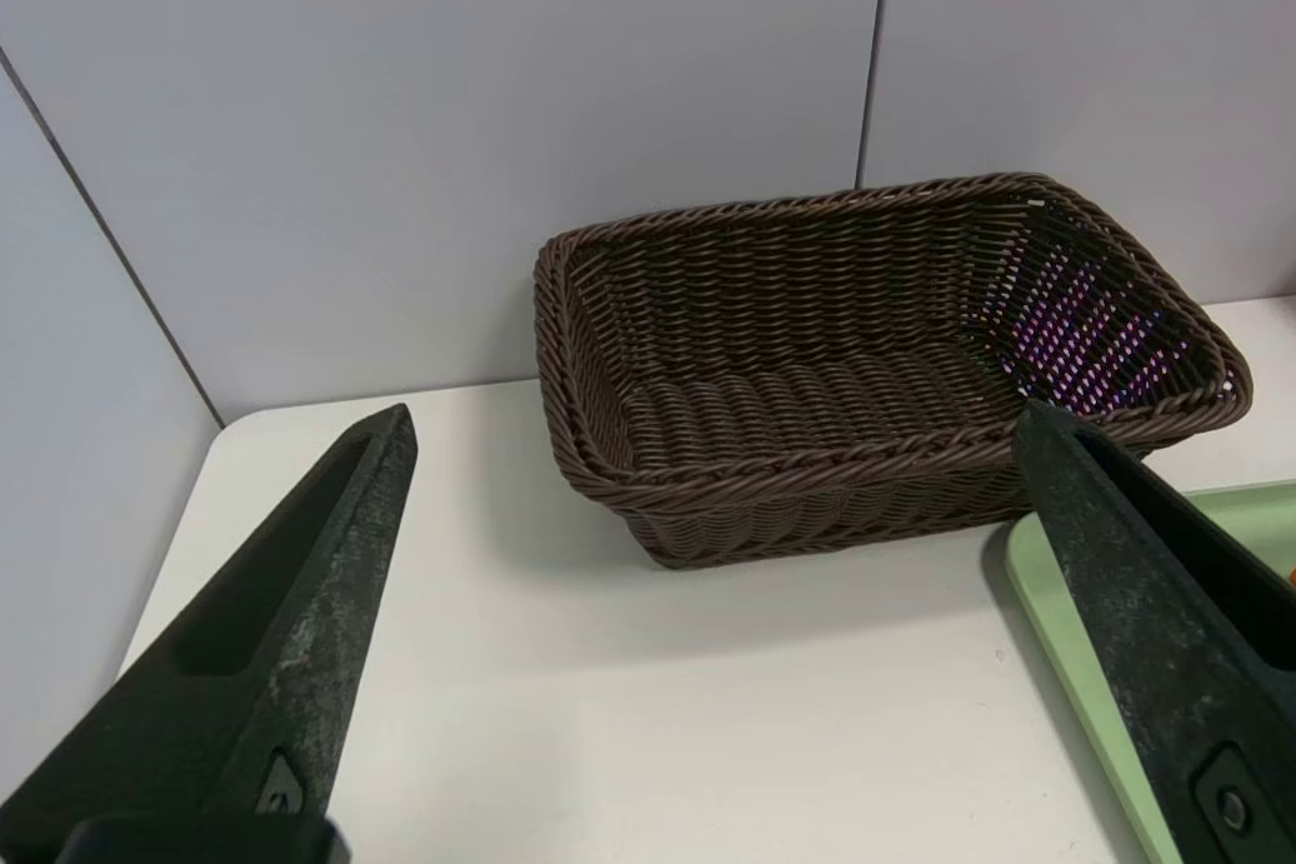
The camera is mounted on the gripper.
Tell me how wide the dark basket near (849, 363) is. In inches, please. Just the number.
7.5

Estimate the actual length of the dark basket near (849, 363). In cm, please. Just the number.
29.7

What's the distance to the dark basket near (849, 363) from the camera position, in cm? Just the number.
49.0

